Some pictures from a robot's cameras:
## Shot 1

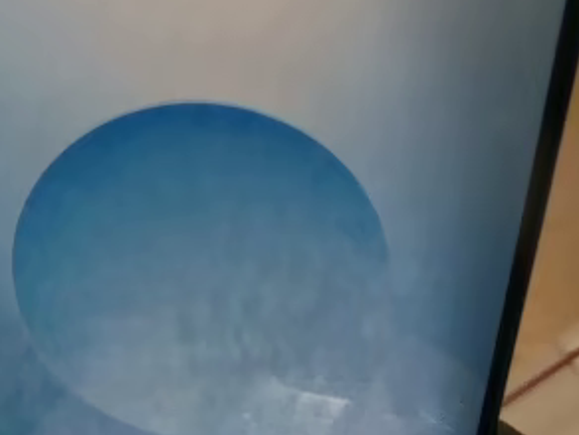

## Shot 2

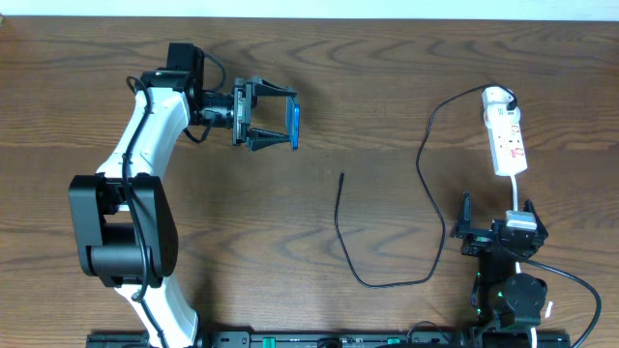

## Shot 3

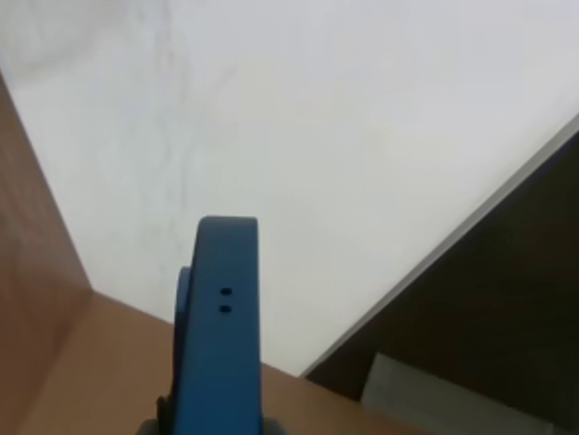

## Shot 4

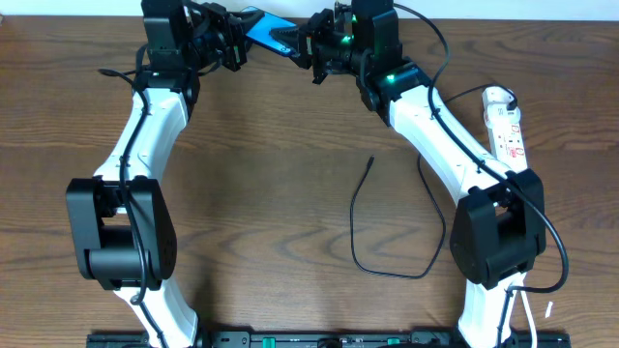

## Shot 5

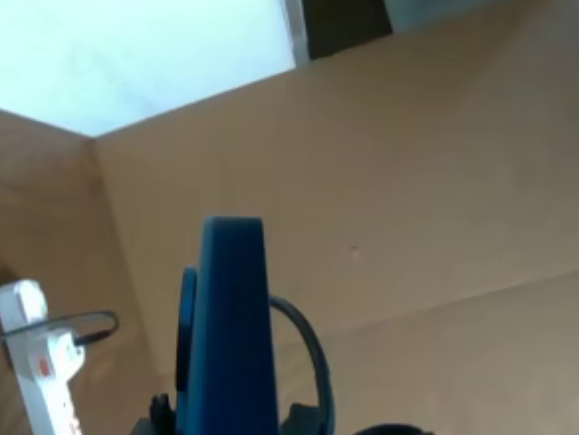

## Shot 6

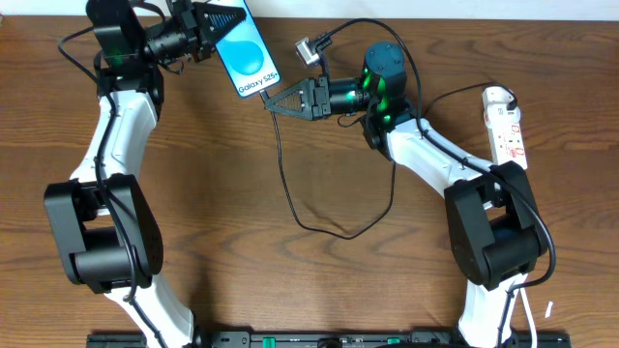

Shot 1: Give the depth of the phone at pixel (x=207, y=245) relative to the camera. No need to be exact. 77 mm
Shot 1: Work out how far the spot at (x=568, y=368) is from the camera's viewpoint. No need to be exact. 3018 mm
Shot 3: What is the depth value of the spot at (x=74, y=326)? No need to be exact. 977 mm
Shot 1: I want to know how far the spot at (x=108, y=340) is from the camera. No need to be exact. 80 mm
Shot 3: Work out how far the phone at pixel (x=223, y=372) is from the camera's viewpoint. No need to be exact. 68 mm
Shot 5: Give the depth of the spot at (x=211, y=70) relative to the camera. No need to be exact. 861 mm
